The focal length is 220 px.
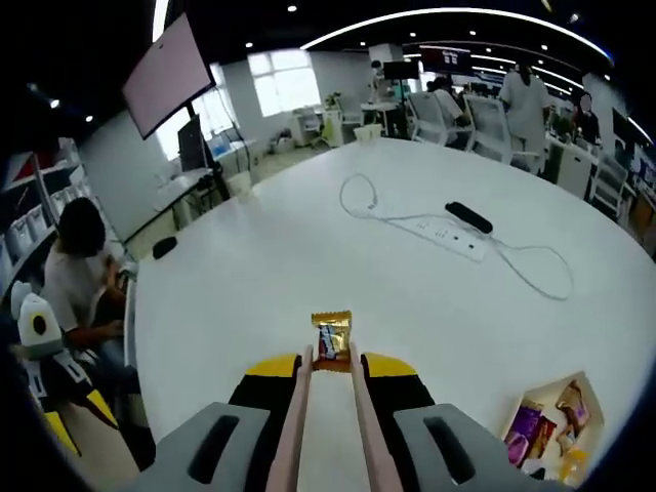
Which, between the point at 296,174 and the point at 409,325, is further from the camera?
the point at 296,174

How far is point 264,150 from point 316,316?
197.15 inches

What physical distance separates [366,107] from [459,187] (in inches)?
129.73

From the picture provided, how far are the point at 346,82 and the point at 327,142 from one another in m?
2.301

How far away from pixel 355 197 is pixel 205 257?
391 millimetres

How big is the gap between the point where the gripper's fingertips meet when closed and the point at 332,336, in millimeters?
13

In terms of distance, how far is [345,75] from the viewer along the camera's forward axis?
4.159m

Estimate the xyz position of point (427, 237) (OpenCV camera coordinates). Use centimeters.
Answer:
(17.3, -3.0, 36.2)

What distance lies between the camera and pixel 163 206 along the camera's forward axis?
60.5cm

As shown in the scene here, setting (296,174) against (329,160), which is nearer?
(296,174)

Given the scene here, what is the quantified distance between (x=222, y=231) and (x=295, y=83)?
512.1 centimetres

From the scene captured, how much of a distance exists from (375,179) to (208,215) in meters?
0.551

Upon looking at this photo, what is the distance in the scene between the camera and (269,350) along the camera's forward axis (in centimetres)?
25.9

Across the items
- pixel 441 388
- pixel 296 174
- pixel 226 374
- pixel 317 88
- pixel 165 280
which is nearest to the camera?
pixel 441 388

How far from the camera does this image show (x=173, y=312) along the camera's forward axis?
1.113 feet

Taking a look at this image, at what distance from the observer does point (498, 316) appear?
22.0cm

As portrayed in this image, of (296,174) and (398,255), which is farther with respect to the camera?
(296,174)

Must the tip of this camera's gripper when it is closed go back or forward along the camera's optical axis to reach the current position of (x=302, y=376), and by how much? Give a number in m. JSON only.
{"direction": "back", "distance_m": 0.045}

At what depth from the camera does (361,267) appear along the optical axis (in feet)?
1.123

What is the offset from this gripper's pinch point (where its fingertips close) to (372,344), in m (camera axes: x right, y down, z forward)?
(0.038, 0.053, 0.114)

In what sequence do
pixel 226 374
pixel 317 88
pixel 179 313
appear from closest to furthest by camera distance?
pixel 226 374 < pixel 179 313 < pixel 317 88

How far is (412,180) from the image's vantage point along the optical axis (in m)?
0.541

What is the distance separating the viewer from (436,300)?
267 mm

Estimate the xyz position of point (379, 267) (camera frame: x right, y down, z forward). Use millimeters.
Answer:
(75, 20, 333)

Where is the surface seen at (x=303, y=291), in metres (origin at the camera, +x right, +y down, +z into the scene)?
(-0.042, 0.057, 0.327)

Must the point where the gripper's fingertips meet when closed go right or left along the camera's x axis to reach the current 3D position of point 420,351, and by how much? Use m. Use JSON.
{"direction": "right", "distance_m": 0.093}

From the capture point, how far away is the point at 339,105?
3.075 meters
